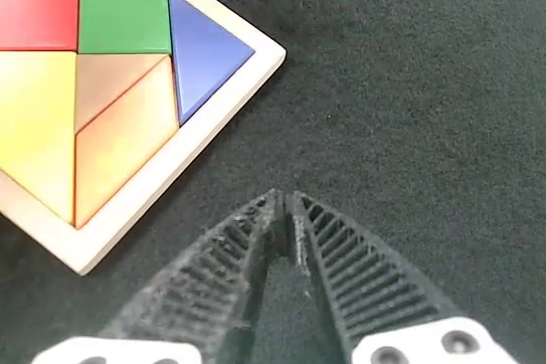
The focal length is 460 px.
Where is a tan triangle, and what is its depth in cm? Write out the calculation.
Position in the image: (104, 75)
Opposite edges: (87, 54), (121, 94)
Size in pixels = √((121 - 87)² + (94 - 54)²) = 52 px
Physical size ≈ 2.2 cm
Depth = focal length × physical size / size in pixels = 460 × 2.2 / 52 = 19.5 cm
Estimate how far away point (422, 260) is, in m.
0.189
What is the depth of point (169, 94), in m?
0.187
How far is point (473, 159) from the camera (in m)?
0.215
